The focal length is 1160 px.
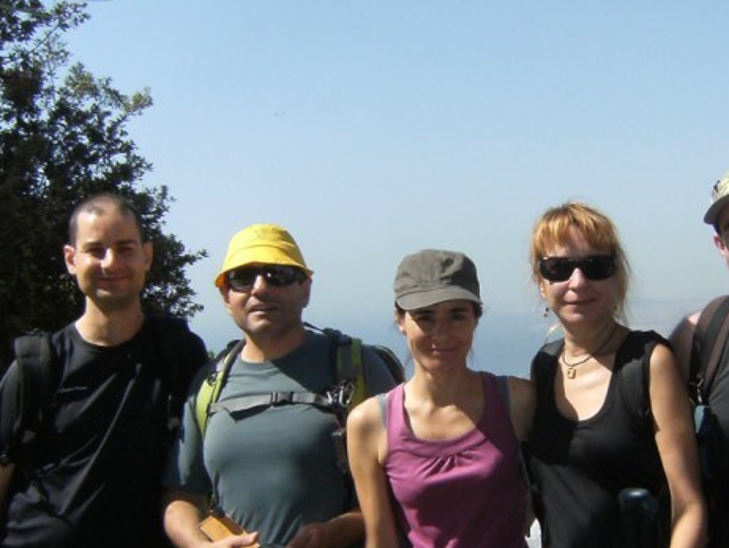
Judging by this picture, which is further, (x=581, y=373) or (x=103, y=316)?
(x=103, y=316)

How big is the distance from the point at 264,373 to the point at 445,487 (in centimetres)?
63

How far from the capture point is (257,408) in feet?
9.82

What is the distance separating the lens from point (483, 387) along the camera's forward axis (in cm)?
279

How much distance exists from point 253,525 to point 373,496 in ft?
1.23

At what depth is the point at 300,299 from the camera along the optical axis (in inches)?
124

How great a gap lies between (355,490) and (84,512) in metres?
0.73

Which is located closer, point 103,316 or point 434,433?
point 434,433

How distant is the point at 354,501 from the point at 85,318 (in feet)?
2.99

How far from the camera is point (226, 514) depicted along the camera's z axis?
302cm

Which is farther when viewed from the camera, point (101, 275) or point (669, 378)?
point (101, 275)

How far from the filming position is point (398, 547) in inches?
108

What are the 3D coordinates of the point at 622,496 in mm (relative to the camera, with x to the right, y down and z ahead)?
(556, 481, 2433)

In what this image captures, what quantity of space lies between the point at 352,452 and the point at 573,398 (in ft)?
1.81

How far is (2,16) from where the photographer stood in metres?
14.6

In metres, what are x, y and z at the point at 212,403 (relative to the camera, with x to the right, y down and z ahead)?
(-0.39, 0.34, 3.07)

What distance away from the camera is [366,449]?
2782 mm

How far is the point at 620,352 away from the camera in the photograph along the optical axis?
263 centimetres

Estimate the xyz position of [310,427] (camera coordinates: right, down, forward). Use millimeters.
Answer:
(-134, 387, 2942)

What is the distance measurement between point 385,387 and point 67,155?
13.3 metres

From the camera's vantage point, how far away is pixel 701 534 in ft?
8.12
